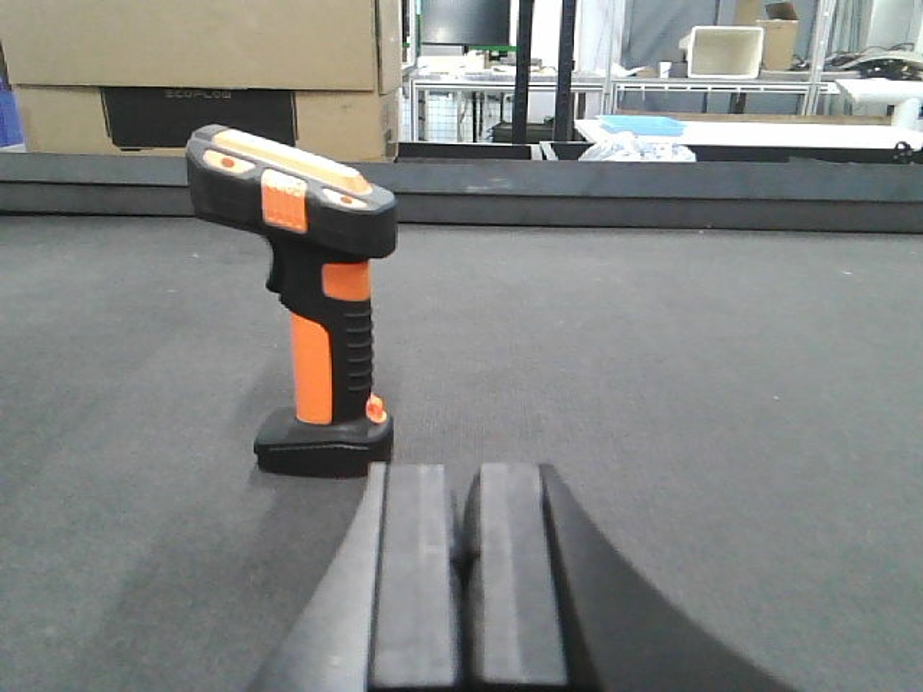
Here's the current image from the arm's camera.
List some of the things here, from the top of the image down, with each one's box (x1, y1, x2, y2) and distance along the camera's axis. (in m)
- brown cardboard box: [0, 0, 401, 94]; 0.898 m
- brown cardboard box: [16, 86, 399, 161]; 0.940 m
- orange black handheld scanner: [186, 125, 397, 476]; 0.361 m

